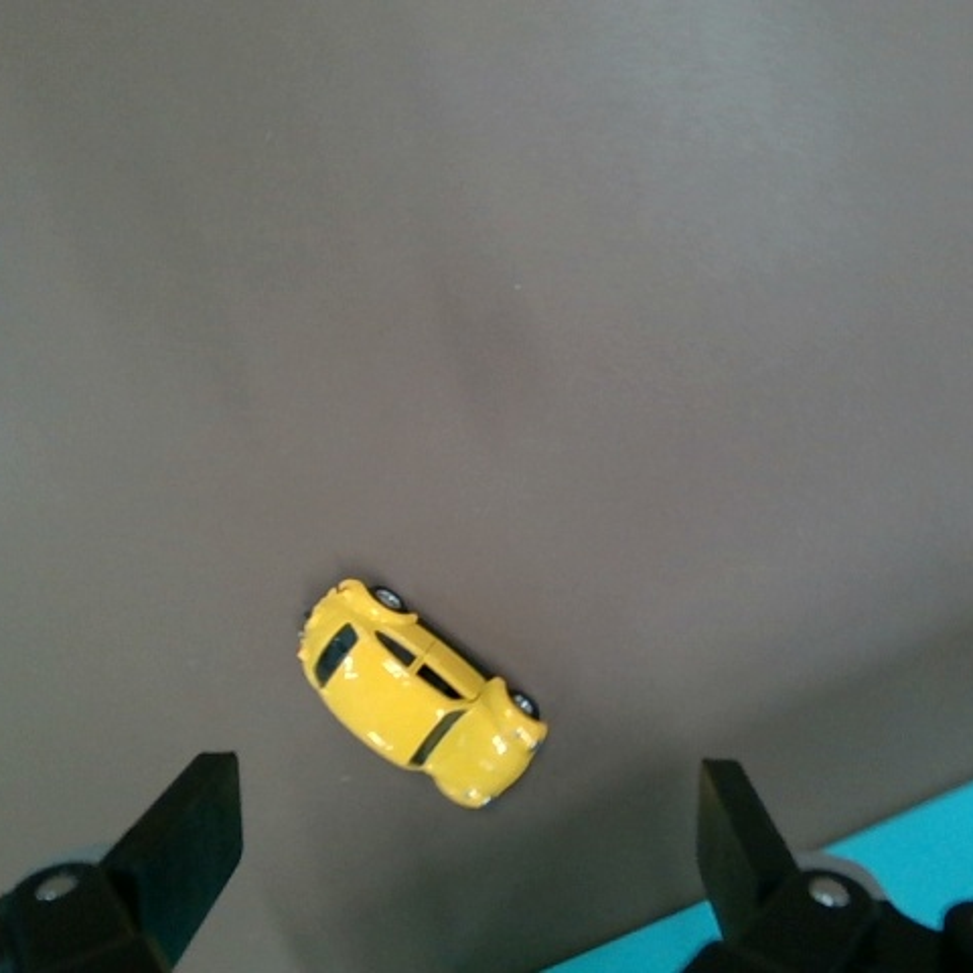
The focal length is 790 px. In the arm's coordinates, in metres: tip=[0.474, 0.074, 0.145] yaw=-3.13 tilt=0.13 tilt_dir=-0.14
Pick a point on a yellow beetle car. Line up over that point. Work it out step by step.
Yellow beetle car: pixel (448, 720)
Going straight down, the gripper lands at: (547, 600)
Error right in the image: about -0.034 m
Error up in the image: about -0.041 m
Image right, in the arm's axes = (cos(yaw), sin(yaw)) = (cos(-3.13), sin(-3.13)) = (-1.000, -0.012)
Image up, in the arm's axes = (-sin(yaw), cos(yaw)) = (0.012, -1.000)
Move = error right * image right + error up * image up = -0.034 * (-1.000, -0.012) + (-0.041) * (0.012, -1.000) = (0.034, 0.041) m
New position = tip + move = (0.474, 0.074) + (0.034, 0.041) = (0.508, 0.115) m
Distance to move = sqrt(0.034^2 + 0.041^2) = 0.053 m
Lined up before the move (within 0.02 m)? 0.053 >= 0.02, so no
